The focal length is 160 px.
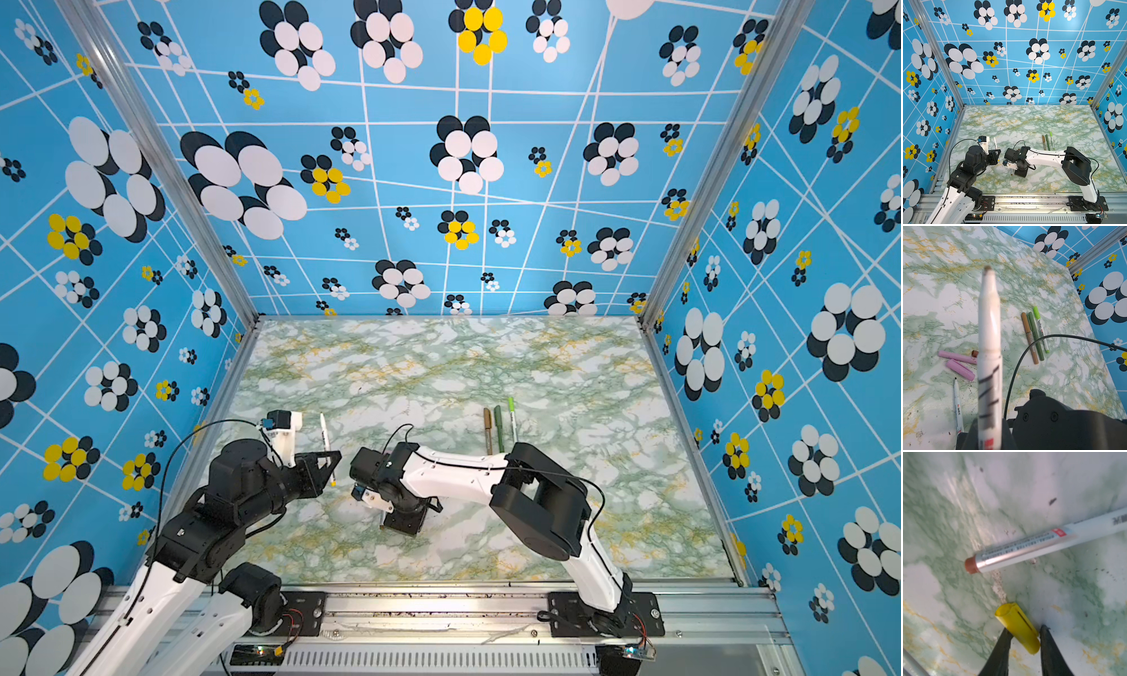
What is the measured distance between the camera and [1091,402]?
0.558 m

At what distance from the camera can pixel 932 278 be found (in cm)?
31.0

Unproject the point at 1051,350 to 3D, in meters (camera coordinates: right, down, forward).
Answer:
(0.106, 0.035, 0.512)

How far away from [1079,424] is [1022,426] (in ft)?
0.155

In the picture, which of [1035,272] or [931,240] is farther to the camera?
[1035,272]

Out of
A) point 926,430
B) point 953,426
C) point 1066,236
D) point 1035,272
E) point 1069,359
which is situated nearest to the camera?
point 926,430

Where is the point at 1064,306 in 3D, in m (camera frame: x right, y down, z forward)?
(0.192, -0.119, 0.685)

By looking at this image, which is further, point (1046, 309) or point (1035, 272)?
point (1035, 272)

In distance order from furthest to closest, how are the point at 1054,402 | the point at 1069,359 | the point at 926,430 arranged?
the point at 1069,359 → the point at 926,430 → the point at 1054,402

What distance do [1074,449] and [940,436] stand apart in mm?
210

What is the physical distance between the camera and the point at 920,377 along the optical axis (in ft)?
0.772

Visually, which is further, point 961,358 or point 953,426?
point 961,358

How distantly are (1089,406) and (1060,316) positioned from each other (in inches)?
11.55

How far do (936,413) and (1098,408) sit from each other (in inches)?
20.41

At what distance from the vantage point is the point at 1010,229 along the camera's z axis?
0.620 metres

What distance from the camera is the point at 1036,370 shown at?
0.433m

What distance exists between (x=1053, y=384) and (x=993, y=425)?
419mm

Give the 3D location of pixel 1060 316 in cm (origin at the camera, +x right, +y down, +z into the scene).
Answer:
(16.3, -7.6, 63.1)

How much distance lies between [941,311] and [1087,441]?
293mm

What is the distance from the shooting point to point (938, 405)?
0.793 feet

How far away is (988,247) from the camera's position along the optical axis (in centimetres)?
48.1

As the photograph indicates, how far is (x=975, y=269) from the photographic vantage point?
16.11 inches

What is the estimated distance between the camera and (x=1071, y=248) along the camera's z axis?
0.807 metres
